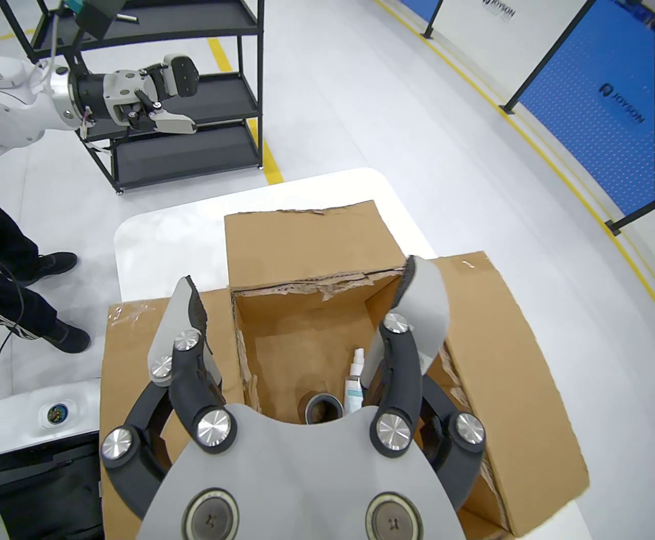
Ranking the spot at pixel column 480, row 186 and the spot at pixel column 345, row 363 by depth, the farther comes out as the spot at pixel column 480, row 186.
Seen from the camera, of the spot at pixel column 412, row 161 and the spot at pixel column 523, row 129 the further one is the spot at pixel column 523, row 129.
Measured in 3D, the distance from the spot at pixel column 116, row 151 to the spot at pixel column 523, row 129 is 10.6 feet.
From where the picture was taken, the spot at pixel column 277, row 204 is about 1.7 feet away.
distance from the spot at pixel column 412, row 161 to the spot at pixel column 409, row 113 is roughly 1.9 feet
